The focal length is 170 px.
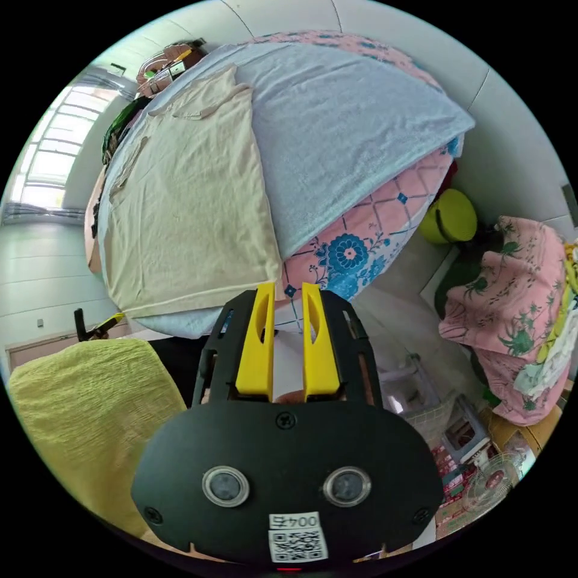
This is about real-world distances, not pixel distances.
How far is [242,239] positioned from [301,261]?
10.8cm

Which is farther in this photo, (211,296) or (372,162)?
(211,296)

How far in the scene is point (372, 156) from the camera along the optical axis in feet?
0.692

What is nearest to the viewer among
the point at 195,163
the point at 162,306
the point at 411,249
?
the point at 195,163

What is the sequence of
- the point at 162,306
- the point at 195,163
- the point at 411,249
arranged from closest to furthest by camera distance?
the point at 195,163
the point at 162,306
the point at 411,249

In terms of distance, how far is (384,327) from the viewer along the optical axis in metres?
1.290

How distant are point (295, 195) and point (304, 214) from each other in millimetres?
38

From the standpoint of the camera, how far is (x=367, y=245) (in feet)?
0.790

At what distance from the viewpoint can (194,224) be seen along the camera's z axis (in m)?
0.300

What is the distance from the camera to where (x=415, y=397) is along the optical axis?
3.982 feet

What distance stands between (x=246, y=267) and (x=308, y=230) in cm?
11.9

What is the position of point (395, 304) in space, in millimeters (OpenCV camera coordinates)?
(896, 96, 1243)

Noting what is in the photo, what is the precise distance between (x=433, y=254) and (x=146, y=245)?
69.84 inches

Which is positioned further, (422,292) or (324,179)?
(422,292)

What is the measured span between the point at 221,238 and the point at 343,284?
230 mm

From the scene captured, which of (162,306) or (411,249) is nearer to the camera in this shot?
(162,306)

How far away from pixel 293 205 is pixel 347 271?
0.140 meters

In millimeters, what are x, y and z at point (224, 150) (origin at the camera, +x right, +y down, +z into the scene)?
(-139, -305, 267)

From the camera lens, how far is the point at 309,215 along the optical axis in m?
0.251

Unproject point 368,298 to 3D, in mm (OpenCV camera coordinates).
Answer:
(656, 44, 1293)

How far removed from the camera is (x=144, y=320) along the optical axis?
396 millimetres

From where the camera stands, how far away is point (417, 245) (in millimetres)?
1116

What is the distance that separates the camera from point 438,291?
1034 mm
